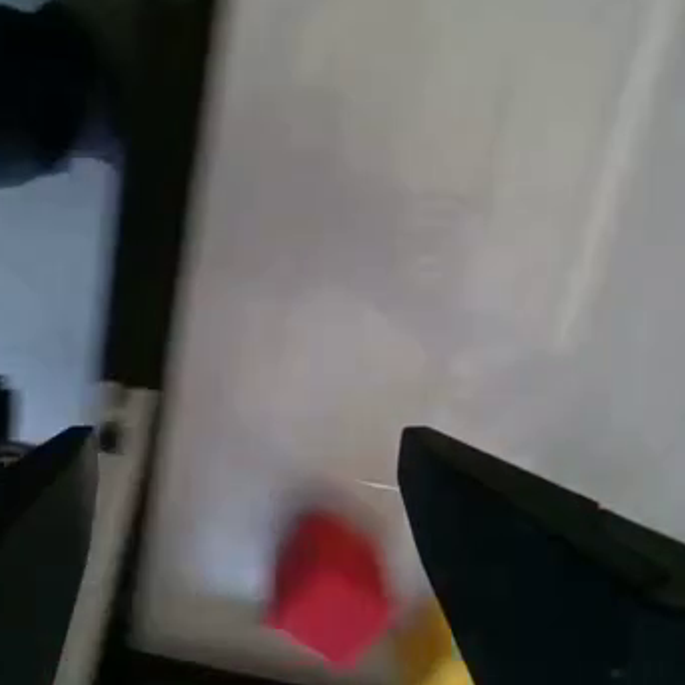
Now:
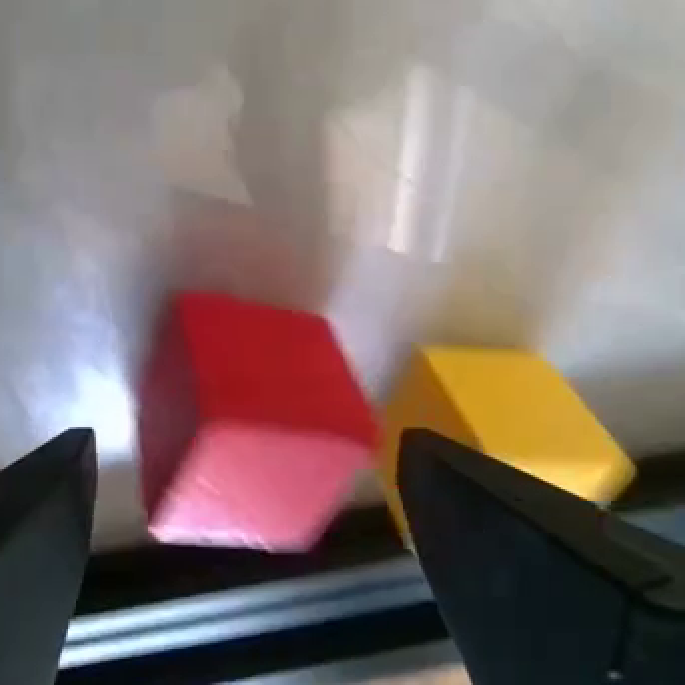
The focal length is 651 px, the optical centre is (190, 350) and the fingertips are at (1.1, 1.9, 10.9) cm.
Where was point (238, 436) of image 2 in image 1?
[331, 578]
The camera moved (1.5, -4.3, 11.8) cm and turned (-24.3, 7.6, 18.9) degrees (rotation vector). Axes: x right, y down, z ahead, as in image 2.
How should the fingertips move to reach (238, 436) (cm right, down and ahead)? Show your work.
In image 1: (331, 578)
Lens distortion: small
Corrected for the turn = (331, 578) rotated by (24.3, -7.6, -18.9) degrees = (257, 256)
Shift in y = 256 - 436 = -180 px
Pixels from centre = 256 - 350 = -94 px
Depth = (focal length * move down - pixels from centre * move ahead) / shift = (651 * (-4.3) - (-94) * 11.8) / (-180) = (-2799.3 - (-1109.2)) / (-180) = -1690.1 / (-180) = 9.4 cm
Right of the camera = (x - centre x) * depth / focal length = (238 - 190) * 9.4 / 651 = 0.7 cm
Down from the camera = (y - centre y) * depth / focal length = (436 - 350) * 9.4 / 651 = 1.2 cm
From the fingertips = (right, down, depth) - fingertips = (0.7, 1.2, 9.4) - (1.1, 1.9, 10.9) = (-0.4, -0.7, -1.5) cm
If I closed now, would that point be between the fingertips? maybe
